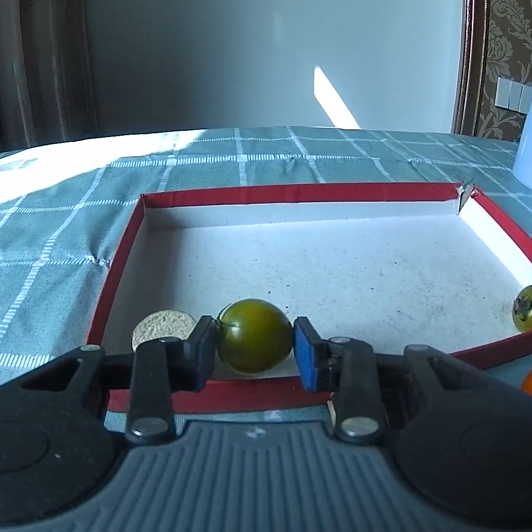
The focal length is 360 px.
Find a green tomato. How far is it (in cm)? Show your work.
Location: (253, 335)
Edge pixels: (255, 298), (256, 373)
Apparent span = √((256 − 255)² + (373 − 298)²) = 75 px
Physical span ≈ 3.2 cm
Depth = focal length × physical span ÷ apparent span = 360 × 3.2 ÷ 75 = 15.4 cm
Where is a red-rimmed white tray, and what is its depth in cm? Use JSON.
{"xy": [361, 194], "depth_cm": 31.1}
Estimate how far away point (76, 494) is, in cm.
3.9
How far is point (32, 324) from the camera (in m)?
0.203
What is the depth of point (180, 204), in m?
0.296
